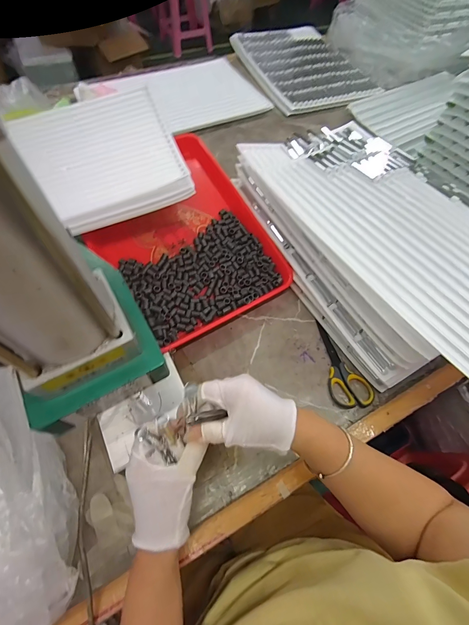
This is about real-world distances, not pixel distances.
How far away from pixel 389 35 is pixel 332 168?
29.06 inches

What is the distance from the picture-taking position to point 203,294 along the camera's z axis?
21.61 inches

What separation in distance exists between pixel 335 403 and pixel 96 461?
0.363 meters

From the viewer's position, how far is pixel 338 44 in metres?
1.128

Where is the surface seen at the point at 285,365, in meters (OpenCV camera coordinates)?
(0.084, 0.088, 0.503)

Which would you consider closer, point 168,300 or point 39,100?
point 168,300

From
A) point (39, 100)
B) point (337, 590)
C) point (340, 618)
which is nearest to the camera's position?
point (340, 618)

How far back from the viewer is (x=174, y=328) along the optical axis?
1.700 ft

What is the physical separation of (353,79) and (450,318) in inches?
37.83

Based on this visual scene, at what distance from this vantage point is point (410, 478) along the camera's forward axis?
1.104 feet

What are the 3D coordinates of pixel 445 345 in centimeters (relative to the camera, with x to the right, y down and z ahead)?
(25.3, 4.0, 36.3)

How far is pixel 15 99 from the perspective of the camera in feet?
2.257

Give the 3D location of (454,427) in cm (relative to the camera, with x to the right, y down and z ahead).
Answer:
(60.2, 31.4, 82.8)

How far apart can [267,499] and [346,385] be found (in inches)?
8.11

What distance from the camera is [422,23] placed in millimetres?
894

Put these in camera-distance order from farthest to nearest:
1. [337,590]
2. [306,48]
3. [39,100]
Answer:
1. [306,48]
2. [39,100]
3. [337,590]

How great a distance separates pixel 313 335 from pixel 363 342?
8.9 centimetres

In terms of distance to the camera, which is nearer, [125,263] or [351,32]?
[125,263]

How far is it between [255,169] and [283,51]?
0.826 metres

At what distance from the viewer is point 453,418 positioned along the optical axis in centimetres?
82.8

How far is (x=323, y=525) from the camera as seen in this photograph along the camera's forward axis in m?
0.466

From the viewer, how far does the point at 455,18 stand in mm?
898

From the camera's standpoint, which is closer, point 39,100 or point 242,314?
point 242,314
